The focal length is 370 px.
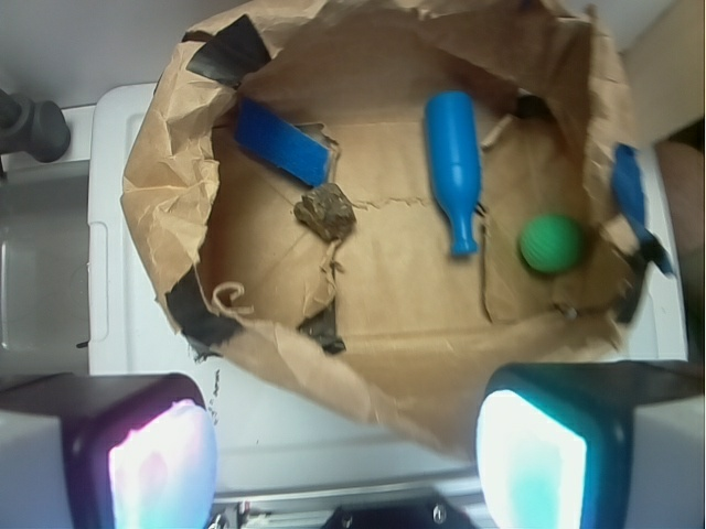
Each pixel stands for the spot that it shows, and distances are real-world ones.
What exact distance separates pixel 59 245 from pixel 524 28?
0.396 meters

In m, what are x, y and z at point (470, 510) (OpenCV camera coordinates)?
(0.092, 0.164, 0.236)

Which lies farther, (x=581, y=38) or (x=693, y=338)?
(x=693, y=338)

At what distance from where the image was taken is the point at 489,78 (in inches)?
10.08

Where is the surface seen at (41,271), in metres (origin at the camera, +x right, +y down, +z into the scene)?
(-0.270, 0.002, 0.317)

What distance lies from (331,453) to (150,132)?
215 millimetres

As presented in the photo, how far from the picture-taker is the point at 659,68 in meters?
0.223

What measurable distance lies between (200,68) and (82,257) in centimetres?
24.9

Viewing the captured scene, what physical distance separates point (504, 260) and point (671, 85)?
0.547ft

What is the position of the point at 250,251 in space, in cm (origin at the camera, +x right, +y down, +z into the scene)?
(-5.7, -1.2, 24.7)

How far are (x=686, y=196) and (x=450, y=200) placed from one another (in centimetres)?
23.2

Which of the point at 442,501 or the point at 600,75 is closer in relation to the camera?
the point at 600,75

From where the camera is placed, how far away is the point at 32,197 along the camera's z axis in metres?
0.293

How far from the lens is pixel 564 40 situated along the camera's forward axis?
184mm

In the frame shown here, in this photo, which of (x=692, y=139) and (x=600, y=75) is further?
(x=692, y=139)

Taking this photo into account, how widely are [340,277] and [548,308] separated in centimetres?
14.8

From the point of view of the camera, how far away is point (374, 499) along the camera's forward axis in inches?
9.32

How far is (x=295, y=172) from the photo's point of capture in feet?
0.777

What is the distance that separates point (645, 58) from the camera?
0.231 m

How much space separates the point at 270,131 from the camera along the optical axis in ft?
0.780

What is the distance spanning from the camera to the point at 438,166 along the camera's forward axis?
24.2 centimetres
